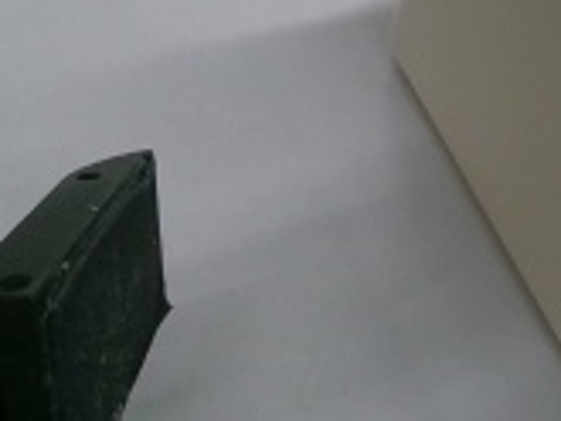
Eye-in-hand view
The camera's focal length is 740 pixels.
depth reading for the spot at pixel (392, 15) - 17.2 centimetres
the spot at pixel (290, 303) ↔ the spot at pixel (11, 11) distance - 8.5 centimetres
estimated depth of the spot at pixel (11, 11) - 15.7 centimetres
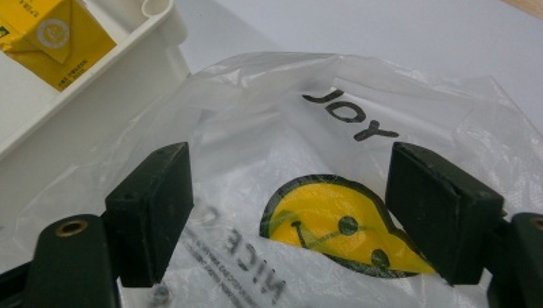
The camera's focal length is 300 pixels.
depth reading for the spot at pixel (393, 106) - 20.0 centimetres
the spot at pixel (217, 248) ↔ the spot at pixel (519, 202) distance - 16.6 centimetres
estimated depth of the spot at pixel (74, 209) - 16.4 centimetres
